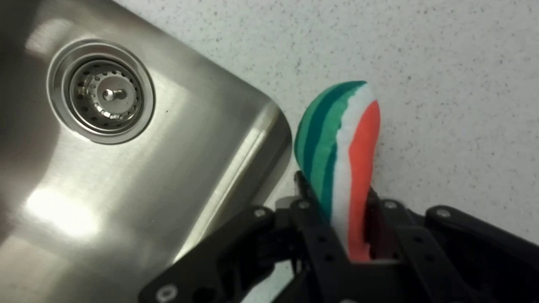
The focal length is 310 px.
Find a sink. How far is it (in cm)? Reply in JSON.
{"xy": [201, 139], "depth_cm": 36.8}
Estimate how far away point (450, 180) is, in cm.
21.7
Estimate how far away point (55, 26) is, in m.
0.339
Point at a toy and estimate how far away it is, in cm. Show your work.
Pixel: (337, 147)
Opposite edges: (298, 166), (372, 171)
Apparent size = sqrt((372 - 298)^2 + (171 - 166)^2) = 74 px
Real size ≈ 3.5 cm
Depth = focal length * real size / apparent size = 310 * 3.5 / 74 = 14.7 cm
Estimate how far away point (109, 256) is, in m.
0.382
